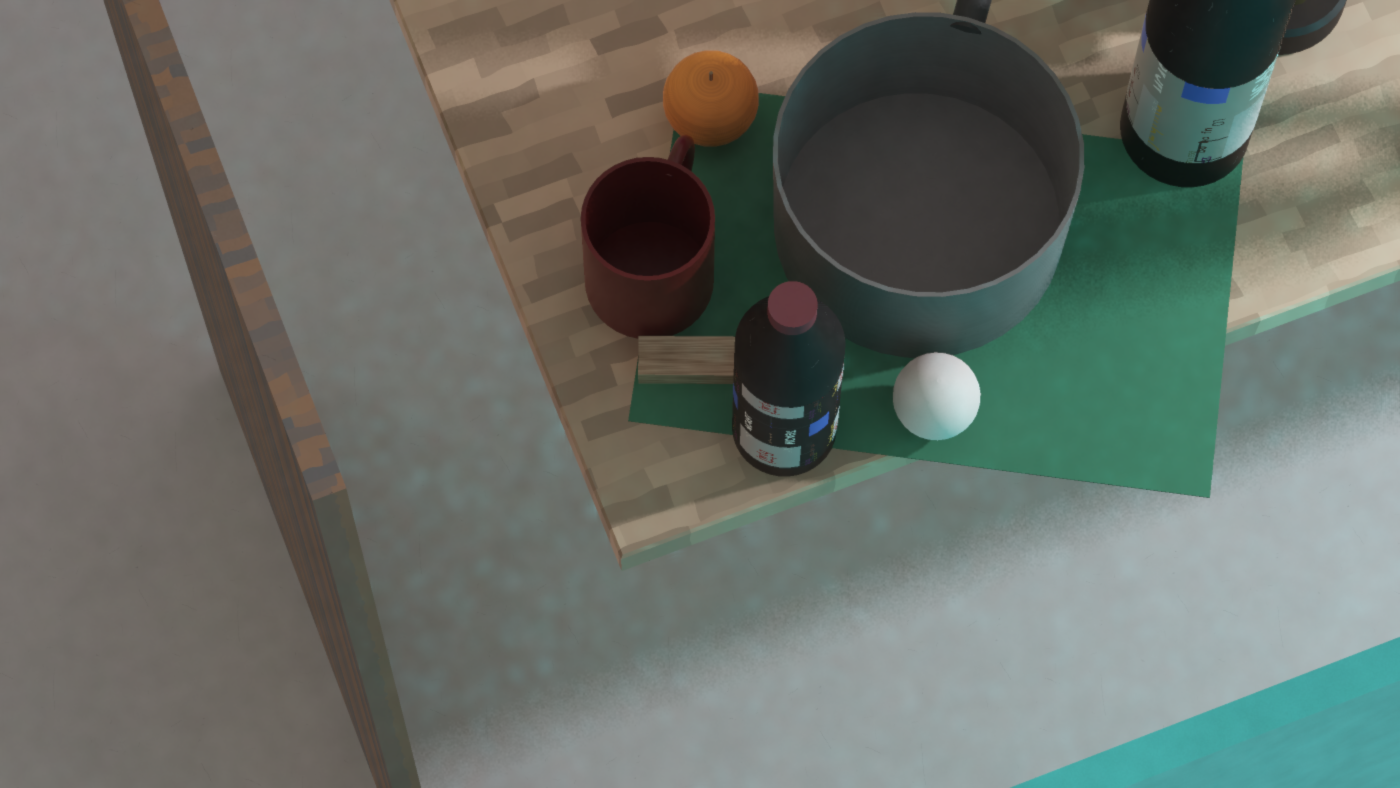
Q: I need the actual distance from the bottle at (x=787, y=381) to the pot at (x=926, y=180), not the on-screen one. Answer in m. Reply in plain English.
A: ~0.28 meters
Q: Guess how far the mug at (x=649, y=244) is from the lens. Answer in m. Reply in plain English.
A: Maybe 2.58 meters.
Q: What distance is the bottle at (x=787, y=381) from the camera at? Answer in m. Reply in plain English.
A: 2.38 meters from the camera.
